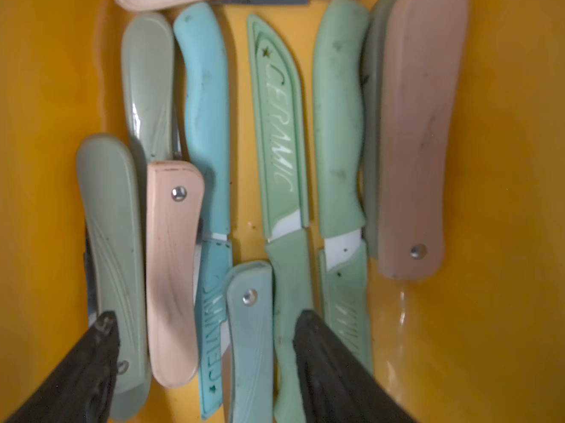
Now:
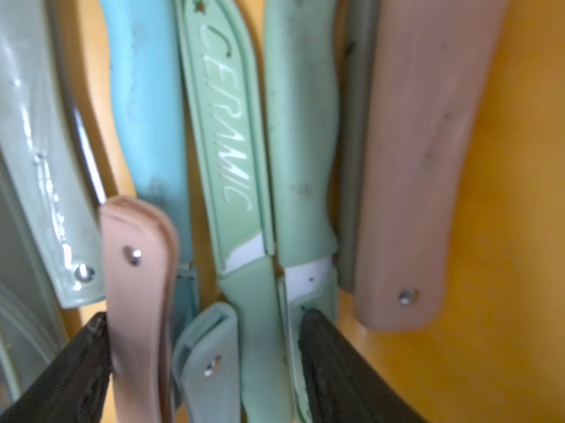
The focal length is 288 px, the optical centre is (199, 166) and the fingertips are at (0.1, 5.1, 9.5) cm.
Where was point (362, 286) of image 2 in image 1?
[381, 247]
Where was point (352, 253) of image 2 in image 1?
[375, 224]
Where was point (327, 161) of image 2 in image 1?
[356, 153]
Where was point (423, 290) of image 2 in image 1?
[428, 245]
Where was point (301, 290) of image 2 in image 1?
[337, 259]
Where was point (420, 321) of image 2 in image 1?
[429, 271]
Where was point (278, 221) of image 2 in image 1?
[318, 200]
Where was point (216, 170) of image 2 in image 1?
[269, 160]
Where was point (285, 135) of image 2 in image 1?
[327, 134]
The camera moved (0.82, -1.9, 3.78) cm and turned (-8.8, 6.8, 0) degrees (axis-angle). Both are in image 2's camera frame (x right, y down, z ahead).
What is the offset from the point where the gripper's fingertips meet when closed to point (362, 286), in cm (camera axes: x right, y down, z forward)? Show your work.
Match in image 1: (381, 247)
Lens distortion: small
Corrected for the turn = (381, 247) rotated by (8.8, -6.8, 0) degrees = (332, 197)
Shift in y = 197 - 286 = -89 px
Pixels from centre = 197 - 166 = 31 px
Depth = (focal length * move down - pixels from centre * move ahead) / shift = (288 * (-1.9) - 31 * 3.78) / (-89) = (-547.2 - 117.18) / (-89) = -664.38 / (-89) = 7.5 cm
Right of the camera ≈ 4.2 cm
Down from the camera ≈ 2.9 cm
From the fingertips = (right, down, depth) - fingertips = (4.2, 2.9, 7.5) - (0.1, 5.1, 9.5) = (4.1, -2.2, -2.0) cm
Between the fingers? no
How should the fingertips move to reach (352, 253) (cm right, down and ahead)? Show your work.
Match in image 1: (375, 224)
Lens distortion: small
Corrected for the turn = (375, 224) rotated by (8.8, -6.8, 0) degrees = (328, 177)
Shift in y = 177 - 253 = -76 px
Pixels from centre = 177 - 166 = 11 px
Depth = (focal length * move down - pixels from centre * move ahead) / shift = (288 * (-1.9) - 11 * 3.78) / (-76) = (-547.2 - 41.58) / (-76) = -588.78 / (-76) = 7.7 cm
Right of the camera = (x - centre x) * depth / focal length = (352 - 199) * 7.7 / 288 = 4.1 cm
Down from the camera = (y - centre y) * depth / focal length = (253 - 166) * 7.7 / 288 = 2.3 cm
From the fingertips = (right, down, depth) - fingertips = (4.1, 2.3, 7.7) - (0.1, 5.1, 9.5) = (4.0, -2.8, -1.8) cm
Between the fingers? no
